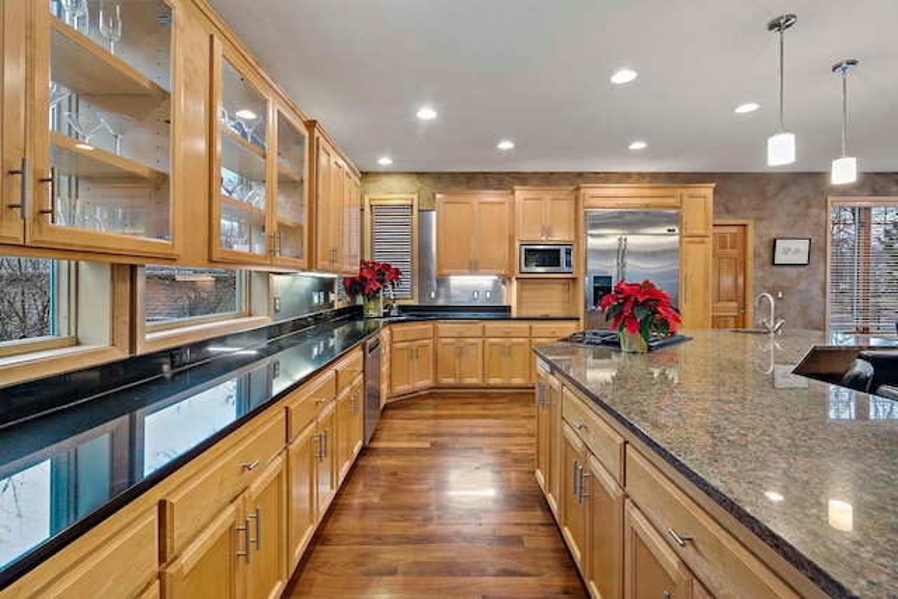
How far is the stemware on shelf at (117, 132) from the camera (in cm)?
138.8
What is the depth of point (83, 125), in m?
1.263
